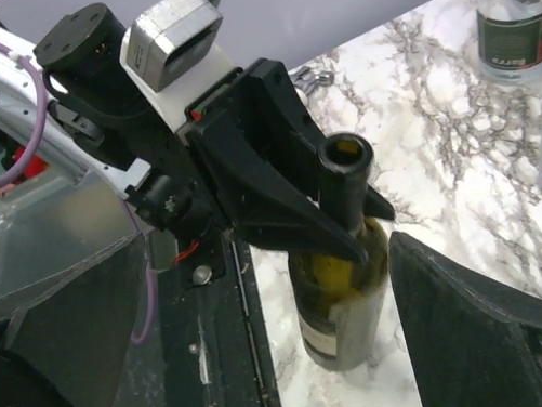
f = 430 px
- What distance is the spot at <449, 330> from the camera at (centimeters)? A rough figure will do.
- 9 cm.
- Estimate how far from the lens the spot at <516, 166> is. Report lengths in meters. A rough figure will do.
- 0.51 m.
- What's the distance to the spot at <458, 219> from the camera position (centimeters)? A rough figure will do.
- 50 cm.
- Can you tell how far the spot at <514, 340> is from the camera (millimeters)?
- 67 mm.
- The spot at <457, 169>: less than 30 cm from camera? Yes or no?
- No.
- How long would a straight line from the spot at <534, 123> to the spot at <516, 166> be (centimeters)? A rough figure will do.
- 7 cm.
